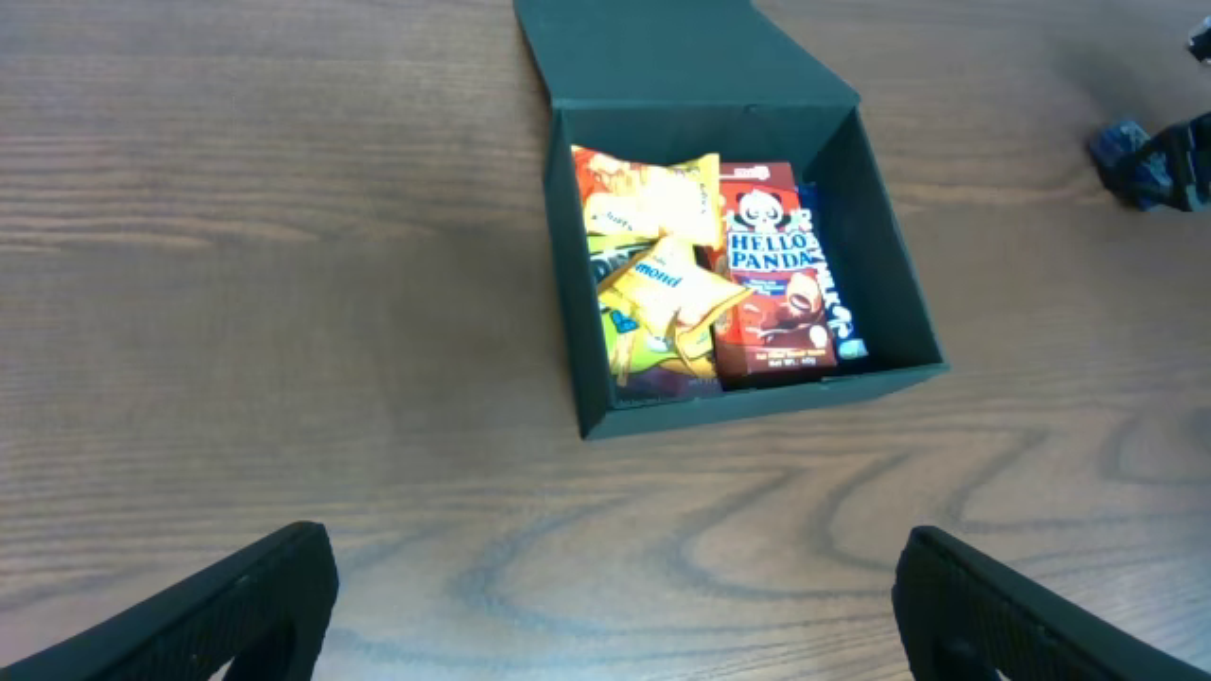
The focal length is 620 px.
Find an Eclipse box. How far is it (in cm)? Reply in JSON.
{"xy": [678, 76], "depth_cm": 39.2}
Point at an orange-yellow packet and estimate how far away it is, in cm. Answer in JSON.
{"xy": [649, 201], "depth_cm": 36.1}
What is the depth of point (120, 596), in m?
0.302
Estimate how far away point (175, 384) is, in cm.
33.9
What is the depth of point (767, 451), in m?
0.390
